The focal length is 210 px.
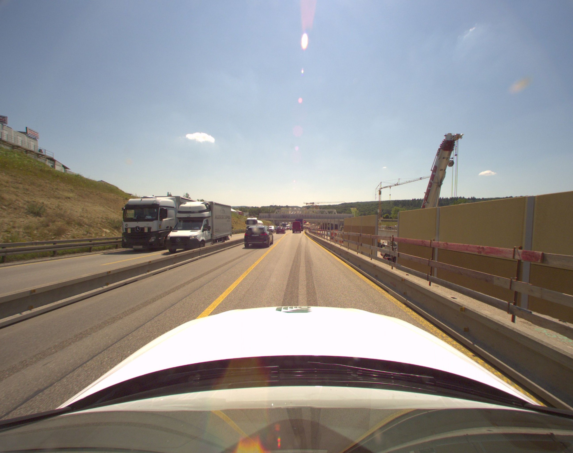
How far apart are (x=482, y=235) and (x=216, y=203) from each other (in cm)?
1551

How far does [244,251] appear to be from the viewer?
1358 cm

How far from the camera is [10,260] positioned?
9.74 meters

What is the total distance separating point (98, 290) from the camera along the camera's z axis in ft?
16.6

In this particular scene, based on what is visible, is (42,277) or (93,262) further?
(93,262)

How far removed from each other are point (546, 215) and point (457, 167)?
1402cm

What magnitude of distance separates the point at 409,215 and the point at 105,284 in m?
17.7

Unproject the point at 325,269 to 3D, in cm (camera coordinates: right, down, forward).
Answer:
(125, 155, 756)

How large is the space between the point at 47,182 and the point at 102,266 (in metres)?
21.6

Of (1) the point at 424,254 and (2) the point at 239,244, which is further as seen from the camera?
(2) the point at 239,244

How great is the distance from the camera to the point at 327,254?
1190 centimetres

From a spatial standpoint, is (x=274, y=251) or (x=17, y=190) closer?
(x=274, y=251)

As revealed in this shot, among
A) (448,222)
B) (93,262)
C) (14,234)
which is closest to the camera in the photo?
(93,262)

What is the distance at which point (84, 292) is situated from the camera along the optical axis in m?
4.72

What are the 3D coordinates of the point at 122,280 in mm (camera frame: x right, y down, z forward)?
(-4529, 1471, 5777)

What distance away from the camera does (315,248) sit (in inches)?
595

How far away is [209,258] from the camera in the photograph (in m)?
10.9

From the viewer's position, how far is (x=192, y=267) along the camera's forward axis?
8.34 m

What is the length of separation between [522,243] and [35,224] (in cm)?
2800

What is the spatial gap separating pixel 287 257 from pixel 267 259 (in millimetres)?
1126

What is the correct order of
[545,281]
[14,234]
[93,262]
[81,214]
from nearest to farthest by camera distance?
[545,281] → [93,262] → [14,234] → [81,214]

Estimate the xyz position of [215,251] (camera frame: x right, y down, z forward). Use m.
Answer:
(-4.45, 1.52, 12.78)

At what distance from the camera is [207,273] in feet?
23.2
